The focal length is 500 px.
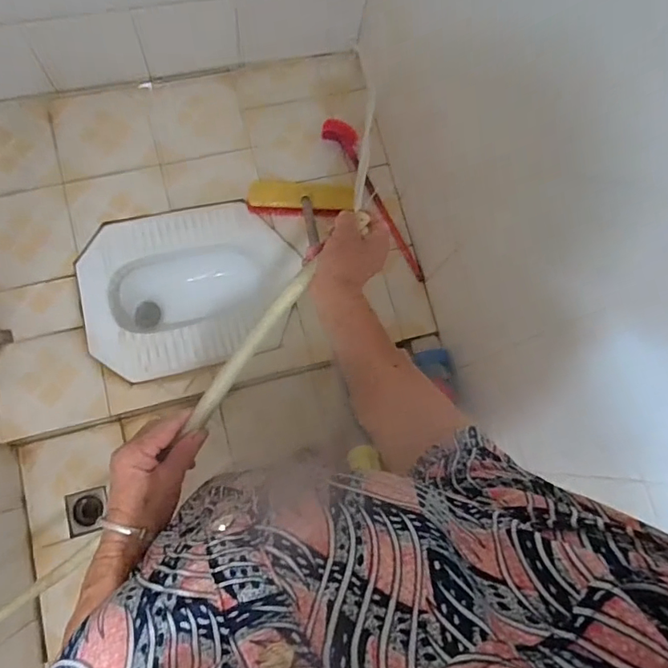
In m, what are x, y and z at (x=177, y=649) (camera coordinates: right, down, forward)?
(-0.065, 0.131, 0.206)

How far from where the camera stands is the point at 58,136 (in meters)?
1.42

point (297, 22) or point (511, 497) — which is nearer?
point (511, 497)

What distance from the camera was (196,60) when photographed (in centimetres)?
145.5

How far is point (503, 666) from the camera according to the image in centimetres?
16.1

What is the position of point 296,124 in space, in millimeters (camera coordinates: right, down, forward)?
(-115, -638, 1517)

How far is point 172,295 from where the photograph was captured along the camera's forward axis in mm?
1452

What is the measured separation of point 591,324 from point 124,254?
116.3 cm

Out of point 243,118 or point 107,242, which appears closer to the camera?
point 107,242

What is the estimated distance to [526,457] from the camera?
1.02 meters

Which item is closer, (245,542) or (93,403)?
(245,542)

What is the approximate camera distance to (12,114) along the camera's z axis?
55.44 inches

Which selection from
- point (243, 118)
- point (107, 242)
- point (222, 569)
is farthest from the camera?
point (243, 118)

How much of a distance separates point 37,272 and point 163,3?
80.3 cm

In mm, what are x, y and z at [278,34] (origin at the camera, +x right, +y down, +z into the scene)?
(-162, -873, 1451)

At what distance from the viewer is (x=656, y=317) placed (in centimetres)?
65.7

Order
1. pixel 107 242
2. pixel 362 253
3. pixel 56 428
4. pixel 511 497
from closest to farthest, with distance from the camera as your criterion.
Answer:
pixel 511 497
pixel 362 253
pixel 56 428
pixel 107 242

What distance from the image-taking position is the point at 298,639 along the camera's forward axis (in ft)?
0.62

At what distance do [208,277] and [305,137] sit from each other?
51.9 cm

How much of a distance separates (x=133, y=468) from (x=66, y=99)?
1.42 m

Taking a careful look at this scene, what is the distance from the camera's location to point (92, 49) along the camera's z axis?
1378 millimetres

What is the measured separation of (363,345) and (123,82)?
1400 millimetres
